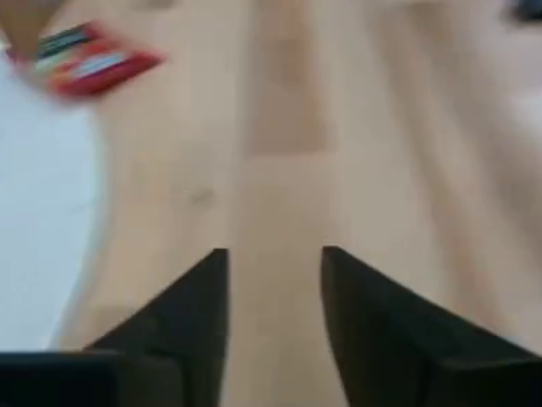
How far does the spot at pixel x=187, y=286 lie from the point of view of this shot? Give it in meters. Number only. 0.082
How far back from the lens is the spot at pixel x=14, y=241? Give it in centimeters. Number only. 17.5
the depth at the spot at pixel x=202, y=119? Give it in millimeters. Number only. 222
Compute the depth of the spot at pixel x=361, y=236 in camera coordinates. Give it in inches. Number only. 6.9
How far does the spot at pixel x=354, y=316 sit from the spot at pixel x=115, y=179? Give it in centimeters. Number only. 14.5
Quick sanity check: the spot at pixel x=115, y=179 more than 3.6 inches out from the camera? Yes
